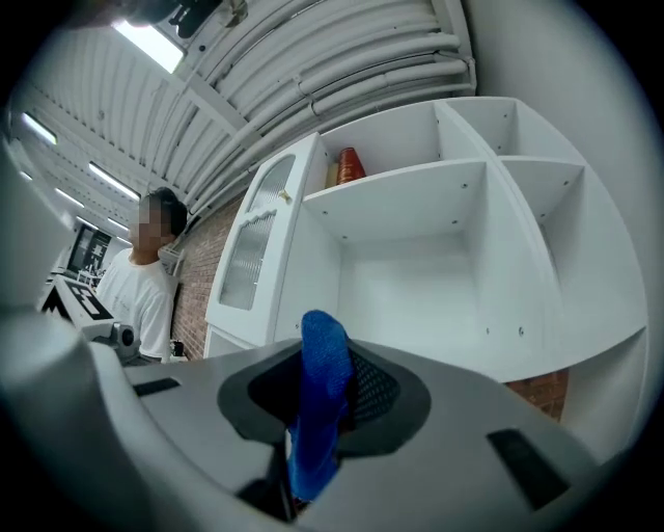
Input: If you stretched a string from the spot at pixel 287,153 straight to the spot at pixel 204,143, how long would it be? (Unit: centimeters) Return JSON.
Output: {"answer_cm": 185}
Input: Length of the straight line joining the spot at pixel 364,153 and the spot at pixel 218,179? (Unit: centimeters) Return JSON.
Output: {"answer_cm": 172}
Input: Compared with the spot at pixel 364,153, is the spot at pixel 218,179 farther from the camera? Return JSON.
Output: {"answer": true}
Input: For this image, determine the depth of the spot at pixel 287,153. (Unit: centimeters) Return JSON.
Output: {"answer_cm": 50}
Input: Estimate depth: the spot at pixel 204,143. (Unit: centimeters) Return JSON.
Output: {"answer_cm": 129}
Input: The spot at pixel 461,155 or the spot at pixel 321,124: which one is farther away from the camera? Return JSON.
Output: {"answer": "spot at pixel 321,124"}
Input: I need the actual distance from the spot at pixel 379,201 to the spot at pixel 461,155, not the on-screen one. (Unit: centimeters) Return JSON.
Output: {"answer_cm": 25}
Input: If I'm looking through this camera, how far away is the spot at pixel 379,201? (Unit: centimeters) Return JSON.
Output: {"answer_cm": 33}
